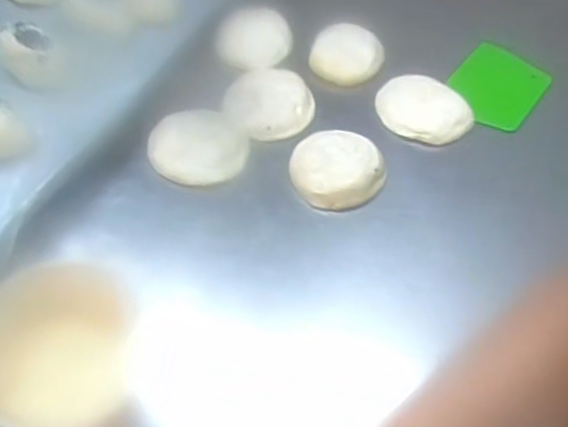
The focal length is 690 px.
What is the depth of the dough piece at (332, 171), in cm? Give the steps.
Edge pixels: (288, 172), (386, 172)
Actual size ≈ 9.4 cm
Apparent size = 386 - 288 = 98 px
Distance from the camera = focal length * actual size / apparent size = 690 * 9.4 / 98 = 66.2 cm
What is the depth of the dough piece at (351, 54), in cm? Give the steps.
Edge pixels: (309, 55), (384, 55)
Actual size ≈ 8.6 cm
Apparent size = 384 - 309 = 75 px
Distance from the camera = focal length * actual size / apparent size = 690 * 8.6 / 75 = 79.1 cm
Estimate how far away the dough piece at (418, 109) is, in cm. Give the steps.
Edge pixels: (379, 88), (467, 132)
Actual size ≈ 10.1 cm
Apparent size = sqrt((467 - 379)^2 + (132 - 88)^2) = 98 px
Distance from the camera = focal length * actual size / apparent size = 690 * 10.1 / 98 = 71.1 cm
